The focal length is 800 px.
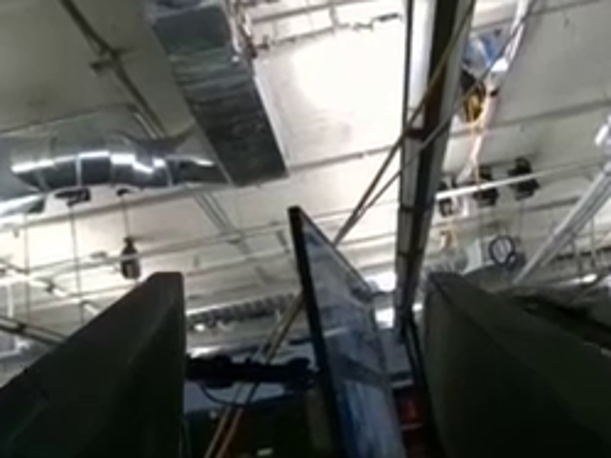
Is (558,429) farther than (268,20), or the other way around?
(268,20)

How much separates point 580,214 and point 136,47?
10.054ft

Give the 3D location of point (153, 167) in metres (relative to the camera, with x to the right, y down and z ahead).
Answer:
(-0.710, -0.287, 3.633)

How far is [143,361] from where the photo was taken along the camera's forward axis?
79 millimetres

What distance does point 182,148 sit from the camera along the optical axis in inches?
144.78

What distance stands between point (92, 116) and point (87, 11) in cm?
79.1

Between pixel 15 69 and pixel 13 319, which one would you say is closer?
pixel 15 69

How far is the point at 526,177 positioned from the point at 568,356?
5.135m

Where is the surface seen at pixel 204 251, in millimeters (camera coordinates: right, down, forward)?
(-676, 140, 5253)

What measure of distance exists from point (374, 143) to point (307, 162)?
373mm

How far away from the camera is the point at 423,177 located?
3213mm

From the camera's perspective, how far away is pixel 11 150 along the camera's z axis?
11.302ft

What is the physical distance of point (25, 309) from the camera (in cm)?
521.0

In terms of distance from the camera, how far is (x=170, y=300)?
0.314ft

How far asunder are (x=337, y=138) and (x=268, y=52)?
0.959m

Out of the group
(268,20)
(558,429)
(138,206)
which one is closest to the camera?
(558,429)

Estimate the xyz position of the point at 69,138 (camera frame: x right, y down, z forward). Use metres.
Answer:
(-1.081, -0.416, 3.535)

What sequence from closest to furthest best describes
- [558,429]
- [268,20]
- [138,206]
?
[558,429], [268,20], [138,206]

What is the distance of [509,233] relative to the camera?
528.3cm

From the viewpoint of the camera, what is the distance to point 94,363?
0.252 feet

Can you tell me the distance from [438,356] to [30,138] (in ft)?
11.930

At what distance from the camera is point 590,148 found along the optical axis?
4965mm
